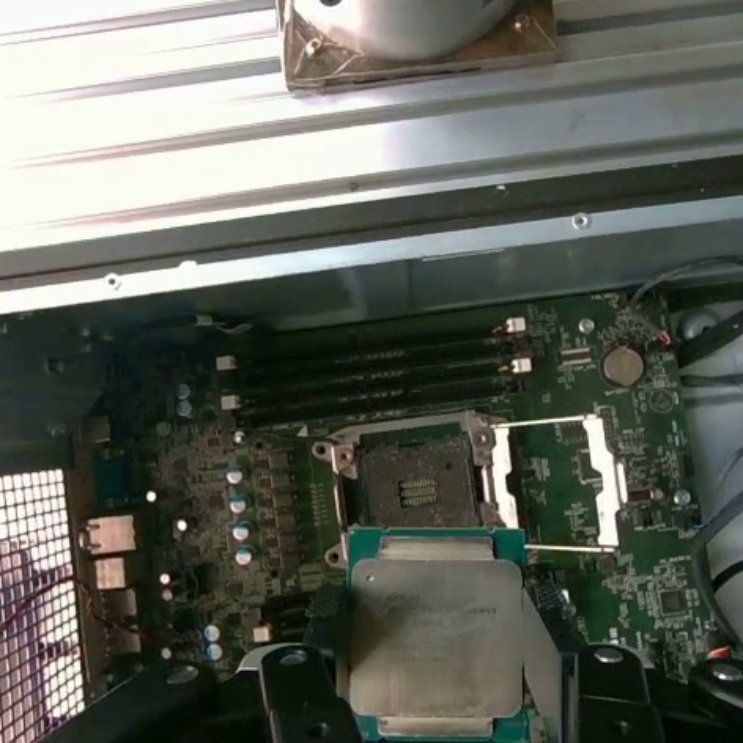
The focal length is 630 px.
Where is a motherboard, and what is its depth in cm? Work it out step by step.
Position in the image: (532, 416)
Edges: (134, 525), (691, 481)
Span in pixels = sqrt((691 - 134)^2 + (525 - 481)^2) = 559 px
Actual span: about 28.2 cm
Distance from the camera = focal length * actual span / span in pixels = 630 * 28.2 / 559 = 31.8 cm
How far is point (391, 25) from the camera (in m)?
0.333
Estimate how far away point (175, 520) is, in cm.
32.0
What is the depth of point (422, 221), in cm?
18.2
